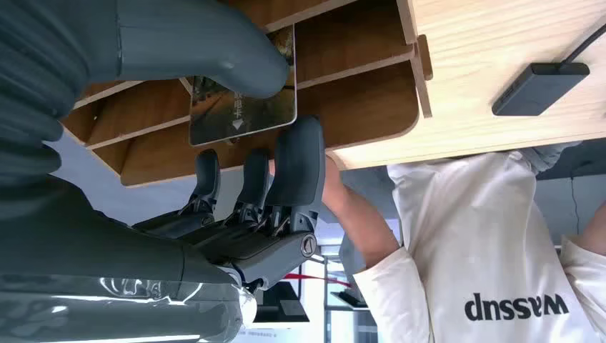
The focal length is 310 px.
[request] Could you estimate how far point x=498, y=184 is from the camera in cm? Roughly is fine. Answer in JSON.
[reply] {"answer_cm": 54}
